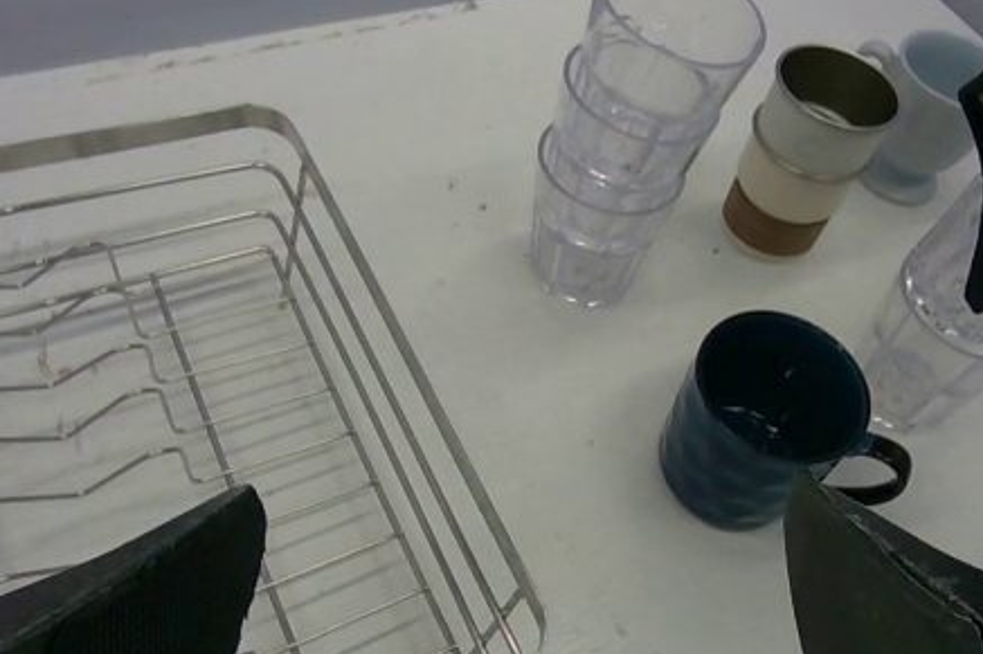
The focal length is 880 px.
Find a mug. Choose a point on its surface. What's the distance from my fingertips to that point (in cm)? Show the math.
Where the fingertips would meet: at (523, 541), depth ~ 14.8 cm
Mug: at (934, 61), depth ~ 60.2 cm
Forward = object depth - fingertip depth = 60.2 - 14.8 = 45.4 cm
Right of the fingertips ~ 25.9 cm
Down from the fingertips ~ -25.6 cm
Distance = sqrt(forward**2 + right**2 + down**2) = sqrt(45.4**2 + 25.9**2 + (-25.6)**2) = 58.2 cm
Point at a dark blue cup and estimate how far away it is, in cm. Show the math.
Pixel: (770, 410)
Edge pixels: (662, 437), (869, 397)
Apparent size = sqrt((869 - 662)**2 + (437 - 397)**2) = 211 px
Real size ~ 10.6 cm
Depth = focal length * real size / apparent size = 880 * 10.6 / 211 = 44.2 cm
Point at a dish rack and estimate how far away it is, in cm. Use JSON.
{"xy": [104, 327], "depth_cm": 47.0}
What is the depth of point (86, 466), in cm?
42.6
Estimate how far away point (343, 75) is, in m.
0.614
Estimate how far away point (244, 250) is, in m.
0.513
